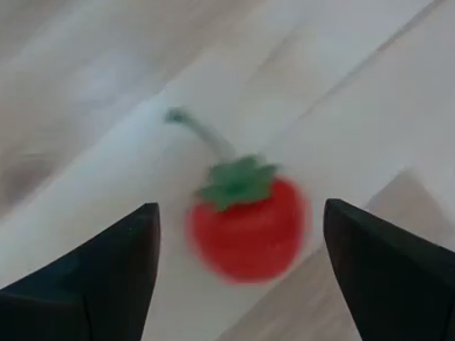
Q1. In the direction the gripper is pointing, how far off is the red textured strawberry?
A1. About 5 millimetres

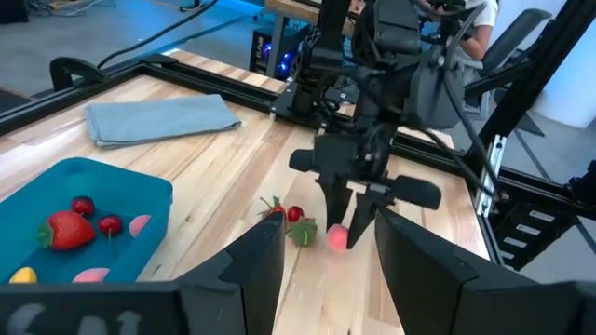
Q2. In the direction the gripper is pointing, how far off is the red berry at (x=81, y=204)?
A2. About 208 millimetres

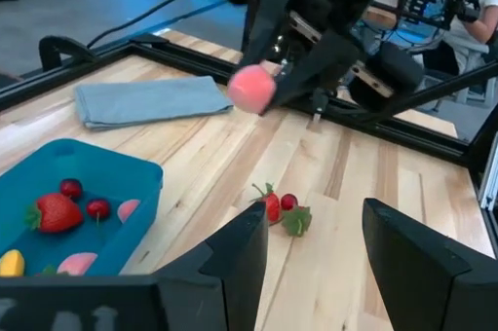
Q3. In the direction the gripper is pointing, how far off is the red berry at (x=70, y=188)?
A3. About 216 millimetres

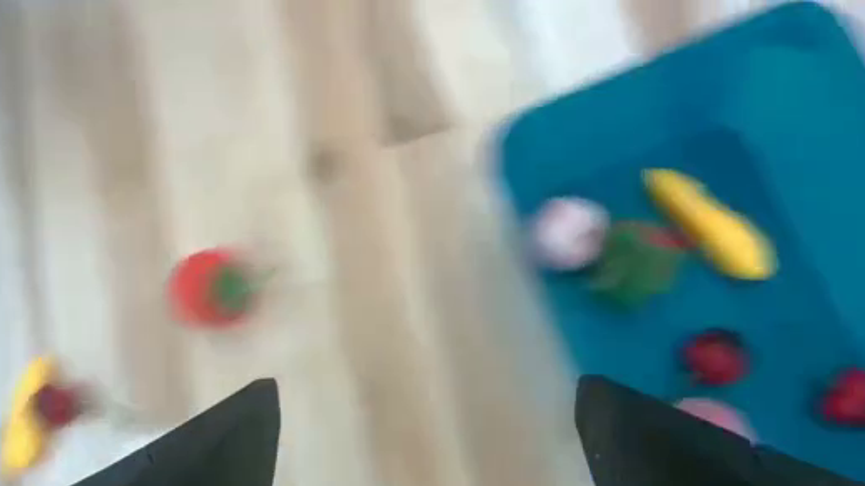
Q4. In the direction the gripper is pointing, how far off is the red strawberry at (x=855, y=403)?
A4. About 82 millimetres

